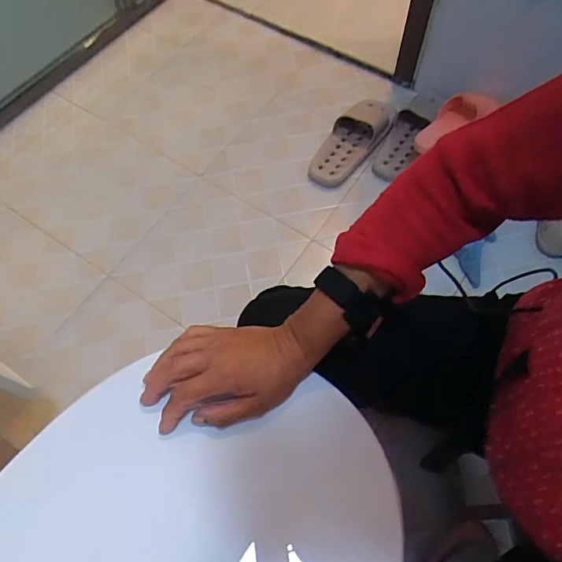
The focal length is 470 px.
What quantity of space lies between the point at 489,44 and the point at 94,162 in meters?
1.021

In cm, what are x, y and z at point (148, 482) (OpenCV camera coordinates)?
(-11.1, 16.9, 39.6)

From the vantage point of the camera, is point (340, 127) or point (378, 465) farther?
point (340, 127)

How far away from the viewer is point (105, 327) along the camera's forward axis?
3.047 feet

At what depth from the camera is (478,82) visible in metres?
1.242

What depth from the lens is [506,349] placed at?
1.564ft

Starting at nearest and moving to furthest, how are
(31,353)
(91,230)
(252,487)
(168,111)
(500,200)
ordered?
(500,200), (252,487), (31,353), (91,230), (168,111)

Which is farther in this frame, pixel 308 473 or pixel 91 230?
pixel 91 230

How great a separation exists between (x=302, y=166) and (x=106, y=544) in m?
0.895

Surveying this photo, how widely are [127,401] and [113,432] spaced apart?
2.9cm

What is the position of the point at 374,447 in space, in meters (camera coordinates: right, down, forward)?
(0.085, 0.151, 0.427)

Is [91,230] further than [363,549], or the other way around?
[91,230]

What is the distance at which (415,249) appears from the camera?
39.3 centimetres

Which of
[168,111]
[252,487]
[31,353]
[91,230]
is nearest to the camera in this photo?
[252,487]

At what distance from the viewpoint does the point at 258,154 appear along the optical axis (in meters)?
1.133

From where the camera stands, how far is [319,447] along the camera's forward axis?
42.8 cm

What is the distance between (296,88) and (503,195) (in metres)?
1.000

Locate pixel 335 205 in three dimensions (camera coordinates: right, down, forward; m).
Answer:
(0.123, -0.170, 1.055)

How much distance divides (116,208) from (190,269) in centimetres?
23.5

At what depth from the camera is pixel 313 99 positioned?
4.011 ft

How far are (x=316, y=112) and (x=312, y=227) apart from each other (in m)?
0.349

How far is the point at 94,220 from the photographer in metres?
1.070

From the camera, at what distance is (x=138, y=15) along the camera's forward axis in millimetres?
1353
